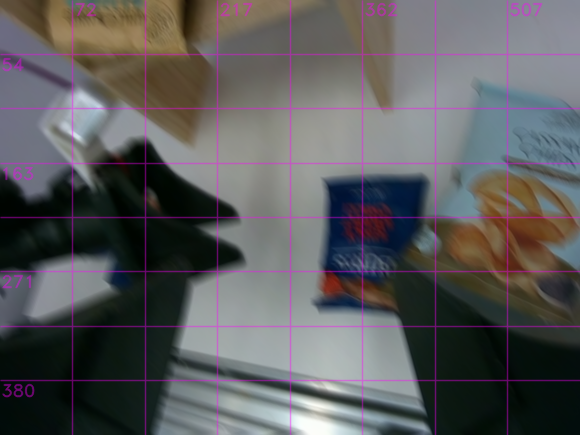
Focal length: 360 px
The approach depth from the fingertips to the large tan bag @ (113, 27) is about 36.6 centimetres.
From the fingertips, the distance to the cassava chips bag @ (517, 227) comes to 27.8 centimetres.
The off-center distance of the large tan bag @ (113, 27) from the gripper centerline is 21.1 centimetres left.
